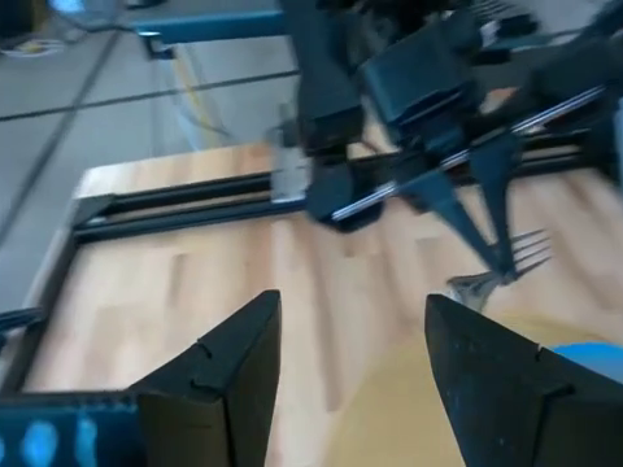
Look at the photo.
Estimate the true distance between pixel column 75, row 43 and pixel column 74, row 36. Reply in plain English. 14.1 cm or so.
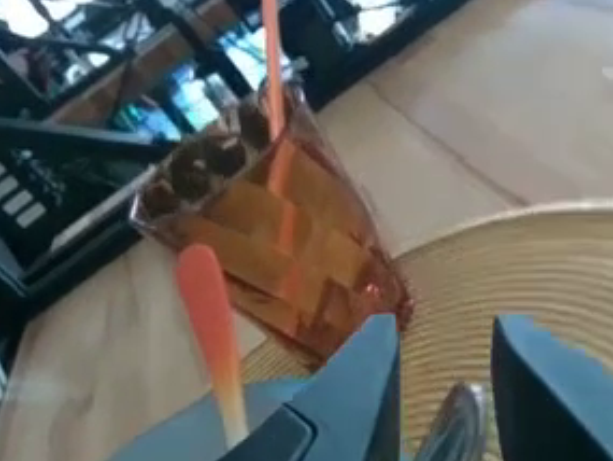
Estimate the true distance between pixel column 375, row 54 and pixel column 601, row 278. Reply in plain English. 40.0 cm or so.
